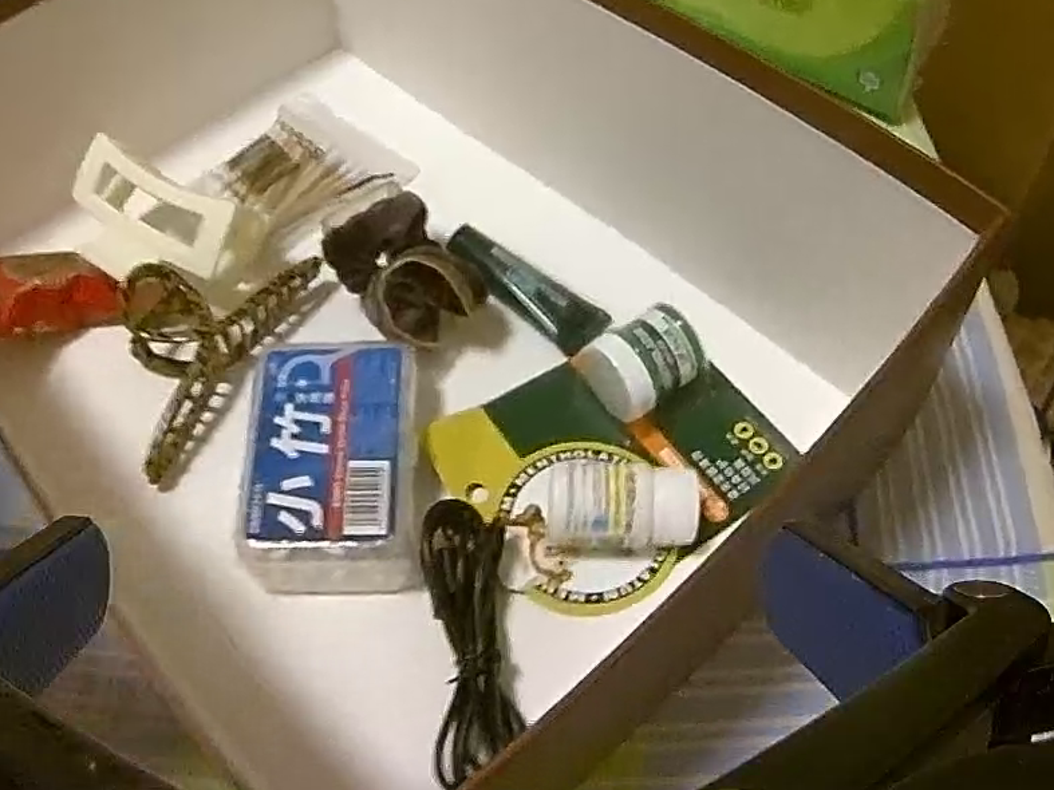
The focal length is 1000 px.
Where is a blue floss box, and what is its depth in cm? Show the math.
Pixel: (331, 446)
Endpoints: (326, 346), (329, 591)
Apparent span = sqrt((329 - 326)^2 + (591 - 346)^2) = 245 px
True span ≈ 8.5 cm
Depth = focal length * true span / apparent span = 1000 * 8.5 / 245 = 34.7 cm
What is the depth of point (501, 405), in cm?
36.3
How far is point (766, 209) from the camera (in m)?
0.336
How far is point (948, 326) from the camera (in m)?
0.264
